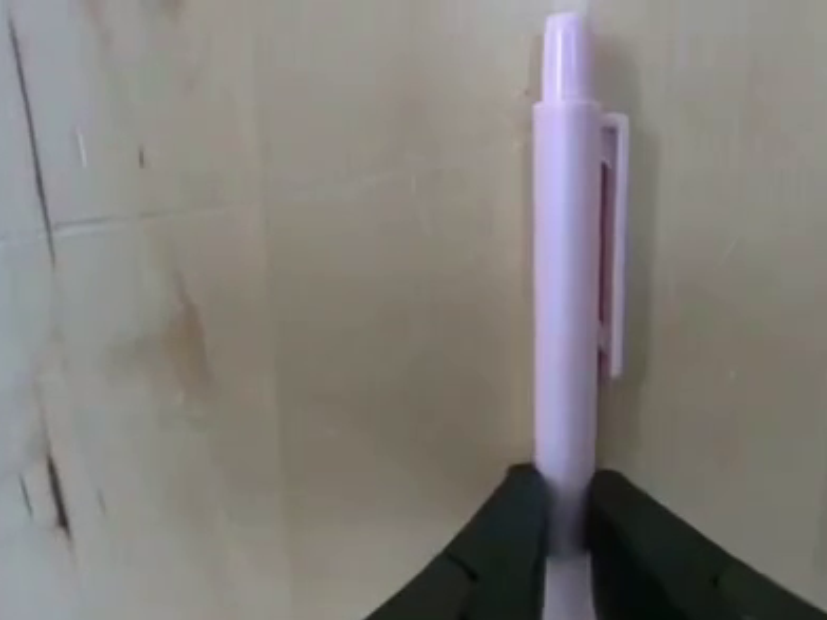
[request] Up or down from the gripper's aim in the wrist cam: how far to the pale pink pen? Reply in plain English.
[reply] About 5.6 cm up.
